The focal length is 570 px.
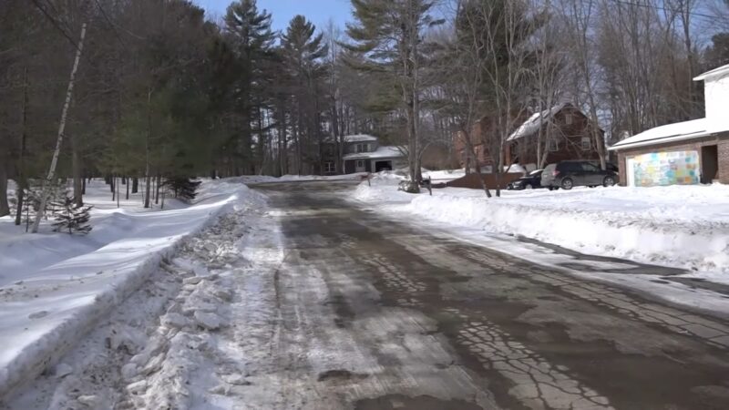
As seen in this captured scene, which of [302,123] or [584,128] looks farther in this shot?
[302,123]

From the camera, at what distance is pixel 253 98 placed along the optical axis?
6406 cm

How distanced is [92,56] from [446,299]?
45.9ft

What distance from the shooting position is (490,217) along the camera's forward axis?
15.3m

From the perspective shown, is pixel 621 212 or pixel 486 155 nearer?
pixel 621 212

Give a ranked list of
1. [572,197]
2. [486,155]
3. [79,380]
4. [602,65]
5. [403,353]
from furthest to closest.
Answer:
[486,155] → [602,65] → [572,197] → [403,353] → [79,380]

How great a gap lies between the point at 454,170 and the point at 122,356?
181 feet

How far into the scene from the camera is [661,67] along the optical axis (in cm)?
4059

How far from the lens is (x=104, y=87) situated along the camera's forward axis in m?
20.2

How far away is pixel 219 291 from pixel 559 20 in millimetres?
35047

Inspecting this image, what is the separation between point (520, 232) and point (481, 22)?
17151 mm

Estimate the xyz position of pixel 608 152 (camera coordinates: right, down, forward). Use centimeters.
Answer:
(2283, -491, 5328)

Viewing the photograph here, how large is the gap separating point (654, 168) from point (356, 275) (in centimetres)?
2480

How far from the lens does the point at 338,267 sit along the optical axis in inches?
374

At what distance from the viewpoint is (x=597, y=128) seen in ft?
130

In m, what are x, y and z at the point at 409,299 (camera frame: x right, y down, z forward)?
(0.56, 1.17, 7.03)

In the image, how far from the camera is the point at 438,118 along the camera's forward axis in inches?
1875

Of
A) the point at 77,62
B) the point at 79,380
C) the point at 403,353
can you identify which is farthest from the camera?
the point at 77,62

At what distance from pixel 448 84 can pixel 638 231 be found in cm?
1899

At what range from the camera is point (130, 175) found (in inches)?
1076

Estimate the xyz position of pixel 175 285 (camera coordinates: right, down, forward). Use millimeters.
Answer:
(-2542, 1084, 7648)

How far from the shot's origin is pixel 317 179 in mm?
58281

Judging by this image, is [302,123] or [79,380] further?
[302,123]
